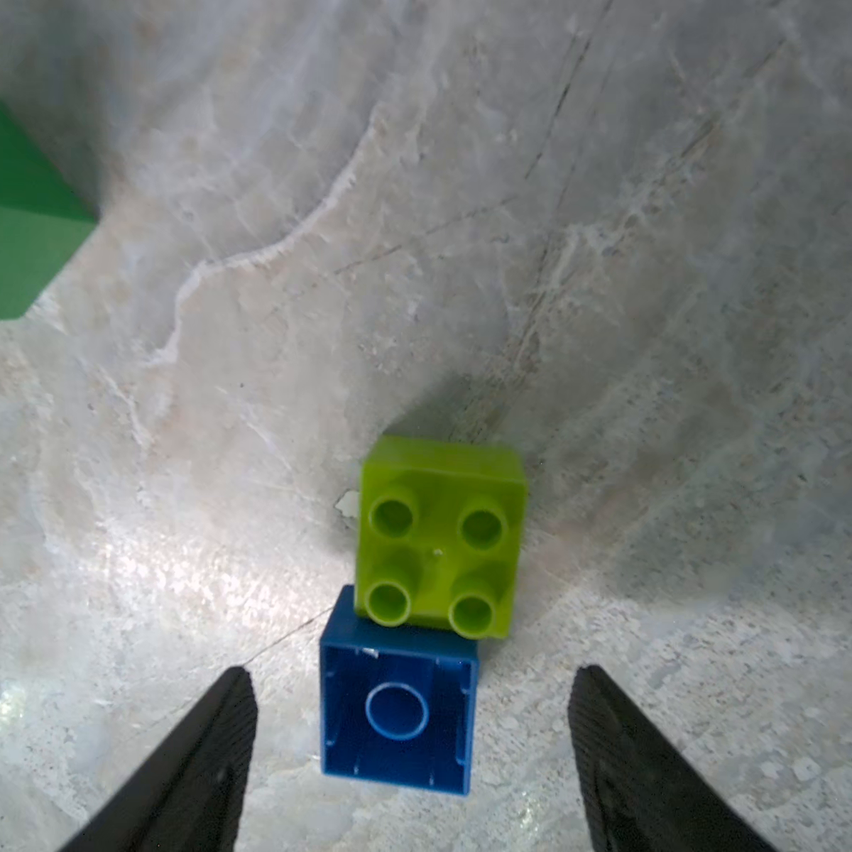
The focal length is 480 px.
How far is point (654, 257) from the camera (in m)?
0.098
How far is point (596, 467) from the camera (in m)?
0.108
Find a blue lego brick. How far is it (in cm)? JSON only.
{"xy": [400, 676], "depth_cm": 10.1}
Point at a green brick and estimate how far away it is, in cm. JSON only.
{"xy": [443, 495], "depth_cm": 9.0}
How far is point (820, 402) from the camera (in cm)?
10.0
